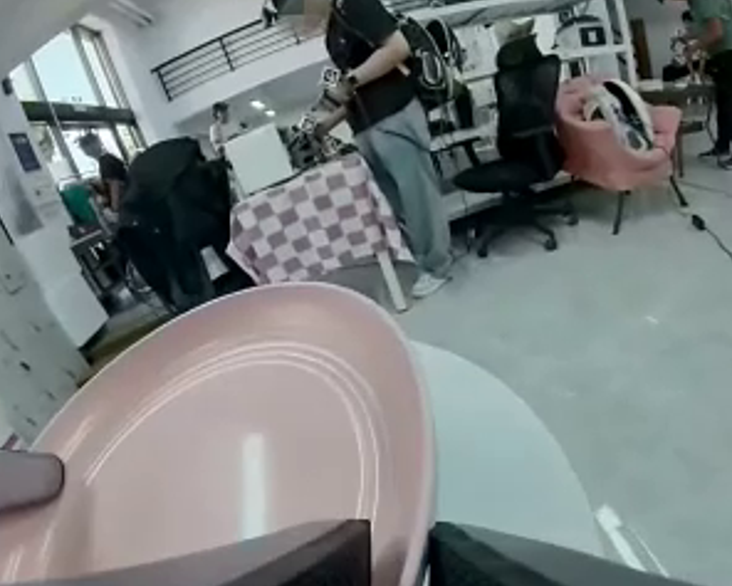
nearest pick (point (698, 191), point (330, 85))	Point (330, 85).
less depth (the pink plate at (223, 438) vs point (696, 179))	The pink plate at (223, 438).
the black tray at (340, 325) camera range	No black tray in this image.
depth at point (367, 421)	0.13 m.
